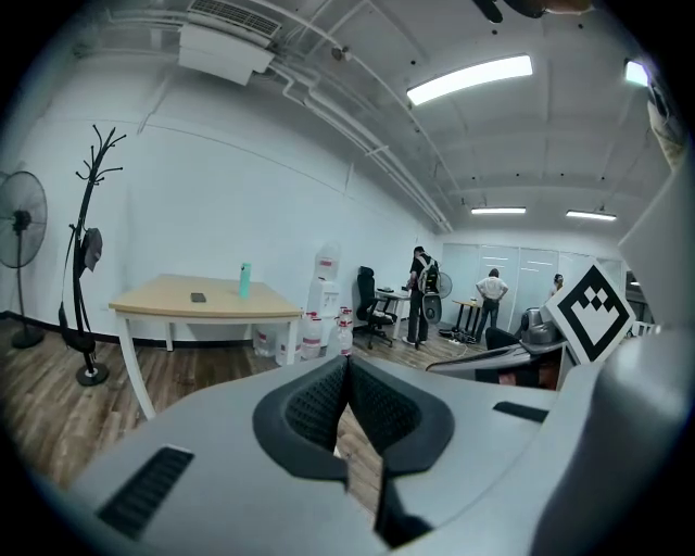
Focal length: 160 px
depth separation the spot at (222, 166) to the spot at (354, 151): 1.3 metres
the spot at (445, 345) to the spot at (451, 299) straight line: 2.6 metres
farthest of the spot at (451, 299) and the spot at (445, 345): the spot at (451, 299)
